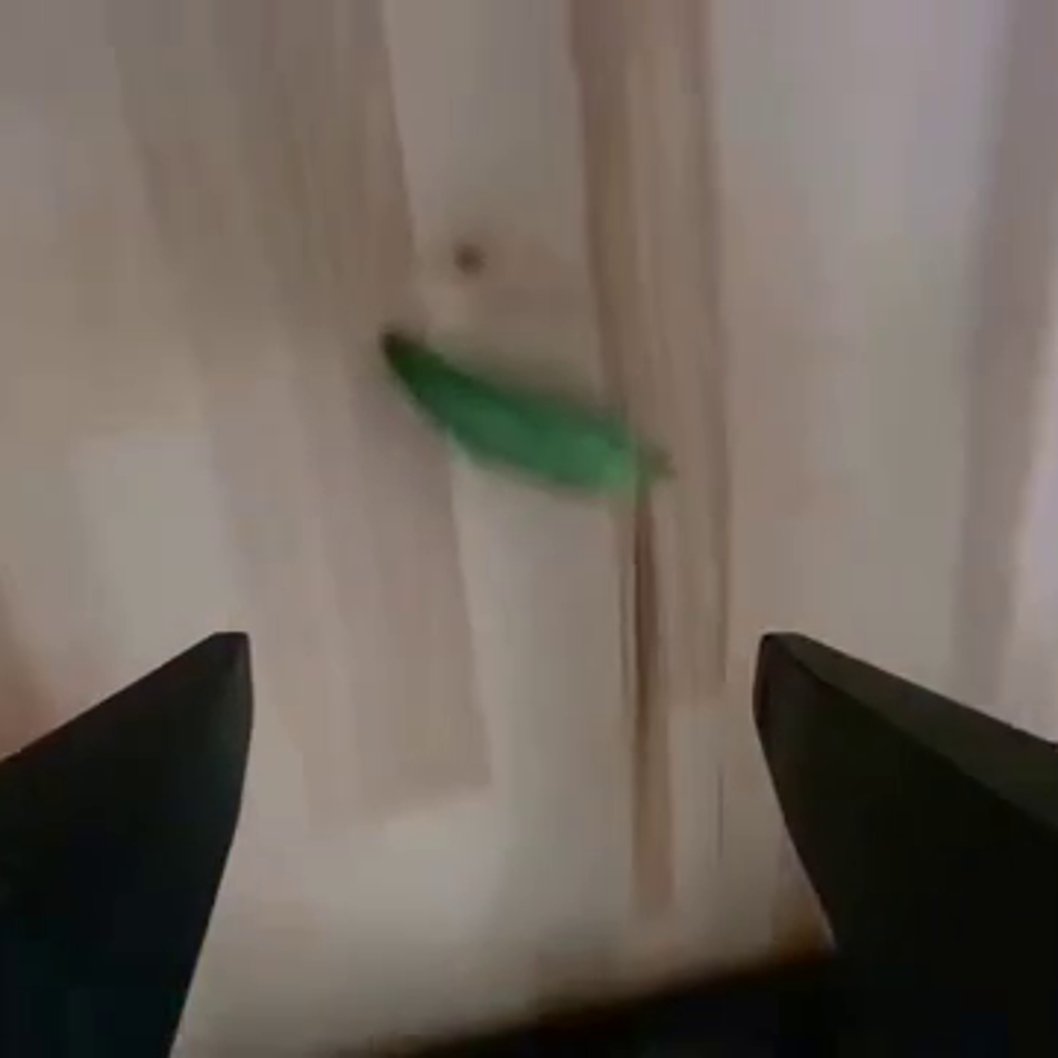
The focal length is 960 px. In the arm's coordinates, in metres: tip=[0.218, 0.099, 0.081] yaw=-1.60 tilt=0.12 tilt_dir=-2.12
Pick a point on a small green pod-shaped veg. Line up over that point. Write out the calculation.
Small green pod-shaped veg: pixel (515, 427)
Where the gripper would land: (453, 448)
Offset right in the picture ≈ 0.012 m
Offset up in the picture ≈ 0.003 m
Picture right, in the arm's axes = (cos(yaw), sin(yaw)) = (cos(-1.60), sin(-1.60)) = (-0.029, -1.000)
Picture up, in the arm's axes = (-sin(yaw), cos(yaw)) = (1.000, -0.029)
Move = offset right × picture right + offset up × picture up = 0.012 × (-0.029, -1.000) + 0.003 × (1.000, -0.029) = (0.003, -0.012) m
Goal = tip + move = (0.218, 0.099) + (0.003, -0.012) = (0.221, 0.087) m
Distance to move = √(0.003² + (-0.012)²) = 0.012 m
Lined up to begin with (within 0.02 m)? 0.012 < 0.02, so yes
